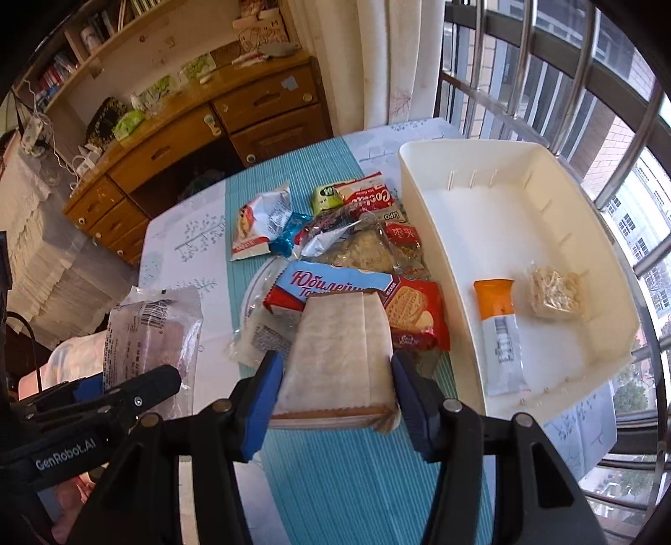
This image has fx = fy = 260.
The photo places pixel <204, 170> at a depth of 113.0 centimeters.
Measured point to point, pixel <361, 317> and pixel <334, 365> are 4.9 centimeters apart.
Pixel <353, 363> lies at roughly 11.4 centimeters from the camera.
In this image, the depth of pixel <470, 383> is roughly 17.8 centimeters.
